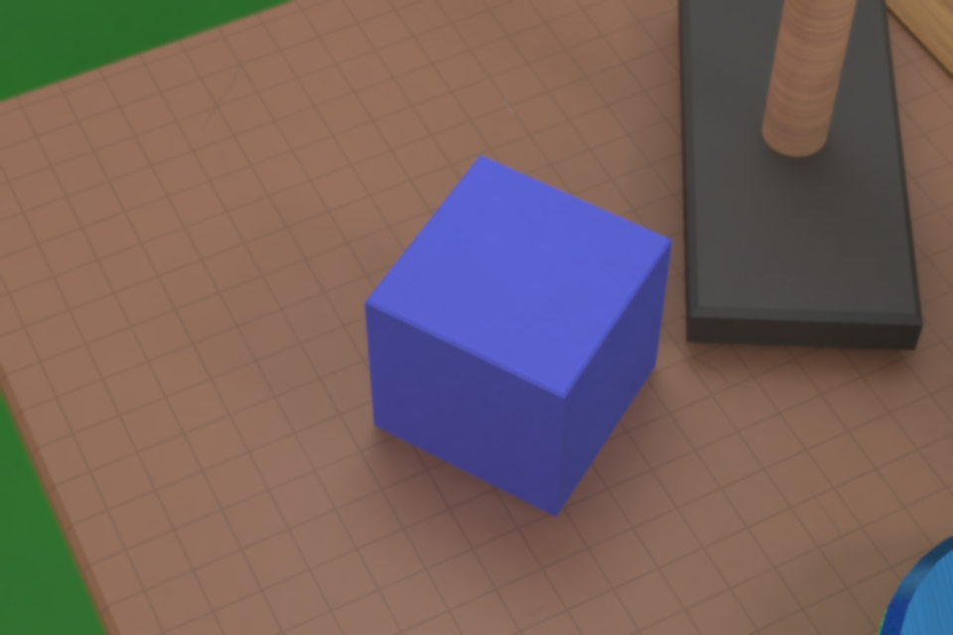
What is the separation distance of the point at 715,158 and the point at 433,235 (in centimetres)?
9.9

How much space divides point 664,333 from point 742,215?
3.7 cm

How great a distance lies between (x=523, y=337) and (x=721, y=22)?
15.2 cm

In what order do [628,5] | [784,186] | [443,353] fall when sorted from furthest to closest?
[628,5]
[784,186]
[443,353]

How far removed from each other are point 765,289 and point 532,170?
0.267 ft

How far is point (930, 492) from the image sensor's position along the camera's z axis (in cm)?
47.4

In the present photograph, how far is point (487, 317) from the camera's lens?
441 millimetres

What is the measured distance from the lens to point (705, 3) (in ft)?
1.808

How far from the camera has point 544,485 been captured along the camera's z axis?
0.461m

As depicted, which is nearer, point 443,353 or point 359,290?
point 443,353

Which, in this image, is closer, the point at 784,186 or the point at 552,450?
the point at 552,450

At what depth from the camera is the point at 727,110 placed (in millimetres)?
526

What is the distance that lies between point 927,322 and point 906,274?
1.9 centimetres

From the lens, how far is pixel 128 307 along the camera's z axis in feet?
1.666

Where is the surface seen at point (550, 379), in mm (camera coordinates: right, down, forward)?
(16, 14, 430)

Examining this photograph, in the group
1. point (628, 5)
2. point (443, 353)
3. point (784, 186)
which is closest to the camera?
point (443, 353)

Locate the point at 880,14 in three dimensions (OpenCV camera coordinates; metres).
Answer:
(0.114, -0.086, 0.549)

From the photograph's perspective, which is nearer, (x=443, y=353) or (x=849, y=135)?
(x=443, y=353)

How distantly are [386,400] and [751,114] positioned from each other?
0.134 metres

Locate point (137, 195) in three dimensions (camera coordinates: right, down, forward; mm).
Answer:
(-93, -33, 531)

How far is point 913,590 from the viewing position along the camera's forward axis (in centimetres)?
41.9

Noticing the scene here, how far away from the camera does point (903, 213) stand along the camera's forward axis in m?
0.505

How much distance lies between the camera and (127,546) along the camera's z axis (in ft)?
1.526
